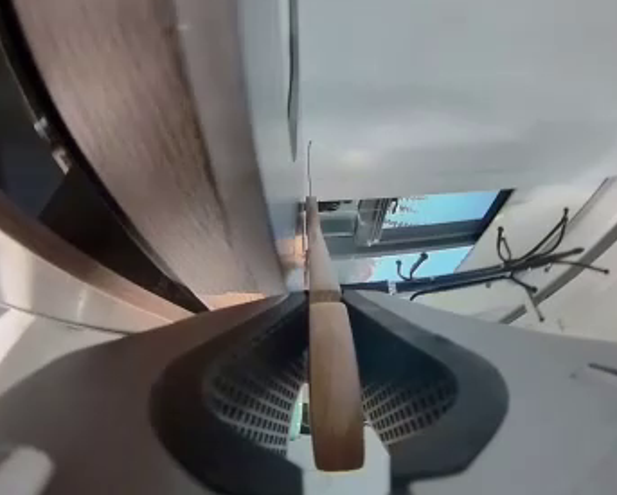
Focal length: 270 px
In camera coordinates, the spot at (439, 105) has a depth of 53 cm.
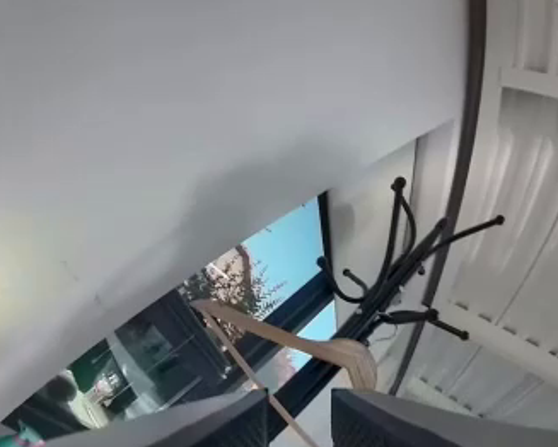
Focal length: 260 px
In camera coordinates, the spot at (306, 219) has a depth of 113 cm.
